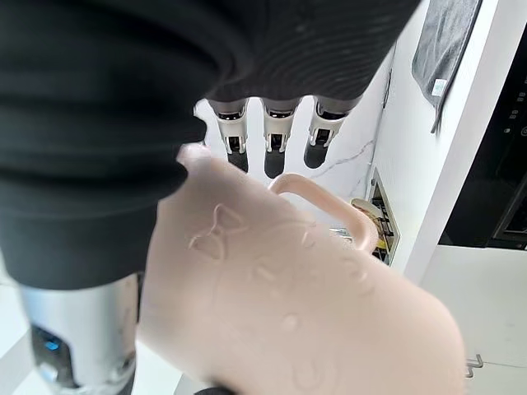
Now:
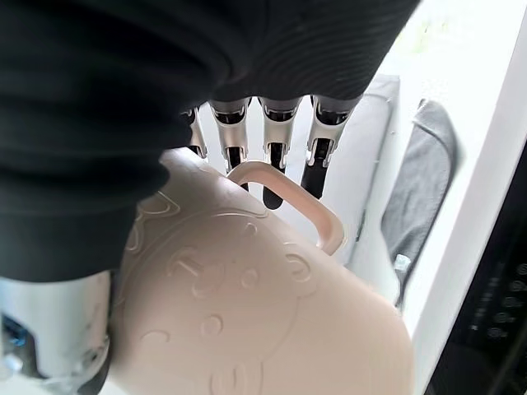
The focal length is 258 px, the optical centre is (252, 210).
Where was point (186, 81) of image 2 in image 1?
on the gripper
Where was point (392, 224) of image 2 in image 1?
[426, 59]
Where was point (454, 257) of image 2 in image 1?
[493, 57]
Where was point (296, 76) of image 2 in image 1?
on the gripper
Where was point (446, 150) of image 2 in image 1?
out of view
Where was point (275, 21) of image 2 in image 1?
on the gripper
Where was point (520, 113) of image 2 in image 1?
out of view
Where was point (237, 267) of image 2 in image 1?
out of view
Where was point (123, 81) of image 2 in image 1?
on the gripper
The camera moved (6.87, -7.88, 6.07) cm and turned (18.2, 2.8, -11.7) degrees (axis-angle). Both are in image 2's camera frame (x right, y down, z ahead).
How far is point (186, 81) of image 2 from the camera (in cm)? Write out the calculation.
Match in image 1: it moves with the camera, so can't triangulate
Estimated depth ≈ 5.2 cm
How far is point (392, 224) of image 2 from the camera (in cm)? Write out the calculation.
Match in image 1: (426, 59)
Lens distortion: small
With the camera's turn undone = (426, 59) rotated by (-18.2, -2.8, 11.7) degrees = (408, 188)
Parallax in y = 188 - 224 = -36 px
Pixels from centre = 188 - 210 = -22 px
Depth = (focal length * move down - pixels from centre * move ahead) / parallax = (258 * (-7.88) - (-22) * 6.07) / (-36) = (-2033.04 - (-133.54)) / (-36) = -1899.5 / (-36) = 52.8 cm
